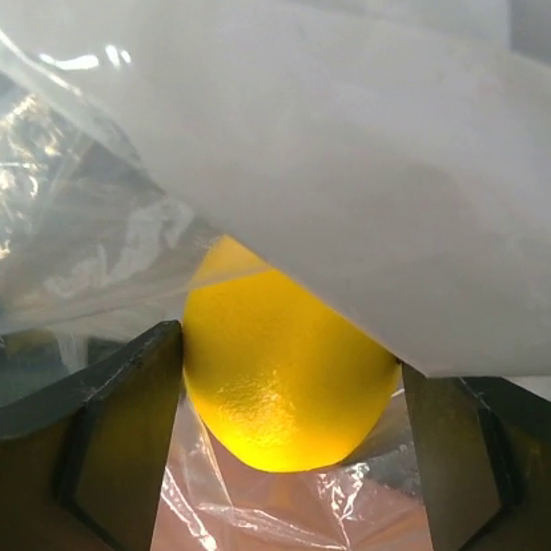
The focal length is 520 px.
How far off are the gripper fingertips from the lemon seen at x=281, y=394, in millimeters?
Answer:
18 mm.
